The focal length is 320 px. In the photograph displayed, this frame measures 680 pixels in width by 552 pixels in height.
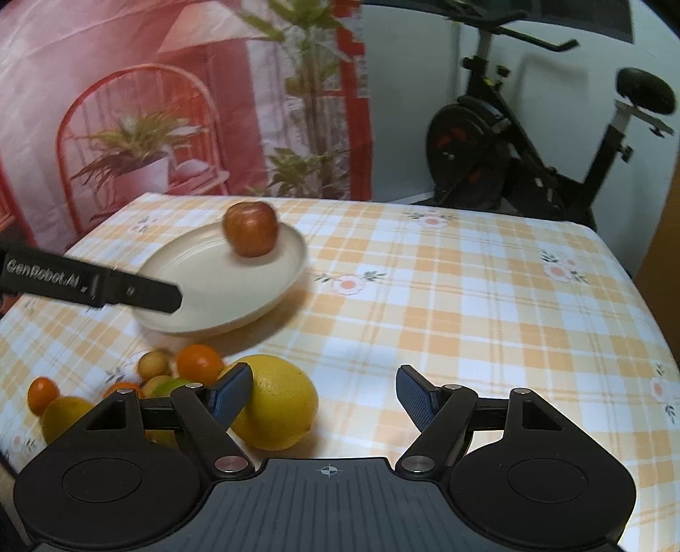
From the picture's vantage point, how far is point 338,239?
37.5 centimetres

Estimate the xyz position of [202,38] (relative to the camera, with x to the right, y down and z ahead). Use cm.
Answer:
(-29.0, -60.9, 51.5)

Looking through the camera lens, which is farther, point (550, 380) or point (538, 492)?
point (550, 380)

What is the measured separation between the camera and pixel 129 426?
63 mm

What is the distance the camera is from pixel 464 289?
0.930 feet

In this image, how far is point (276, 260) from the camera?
0.341m

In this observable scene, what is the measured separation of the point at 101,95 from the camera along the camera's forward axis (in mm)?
459

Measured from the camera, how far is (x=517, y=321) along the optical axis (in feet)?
0.804

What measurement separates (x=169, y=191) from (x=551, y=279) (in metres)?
0.793

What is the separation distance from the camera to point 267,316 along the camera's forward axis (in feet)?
0.933

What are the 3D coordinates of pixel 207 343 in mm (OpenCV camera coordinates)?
(-104, 41, 264)

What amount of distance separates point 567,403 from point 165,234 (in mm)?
535

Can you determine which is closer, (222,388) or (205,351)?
(222,388)

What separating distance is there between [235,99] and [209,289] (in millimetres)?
609

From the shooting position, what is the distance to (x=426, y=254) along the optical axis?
333 mm

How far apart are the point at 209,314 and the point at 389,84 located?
1331 millimetres

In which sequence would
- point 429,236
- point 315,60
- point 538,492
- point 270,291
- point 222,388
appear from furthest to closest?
point 315,60 → point 429,236 → point 270,291 → point 222,388 → point 538,492

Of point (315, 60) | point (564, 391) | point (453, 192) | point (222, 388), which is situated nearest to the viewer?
point (222, 388)

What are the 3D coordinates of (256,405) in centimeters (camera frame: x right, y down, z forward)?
(-3.1, 4.8, 13.3)

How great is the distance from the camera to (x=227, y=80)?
62.2 centimetres

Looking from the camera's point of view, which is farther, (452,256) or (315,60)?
(315,60)

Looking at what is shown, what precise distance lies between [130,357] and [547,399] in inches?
14.07

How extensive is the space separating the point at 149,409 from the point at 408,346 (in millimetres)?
199
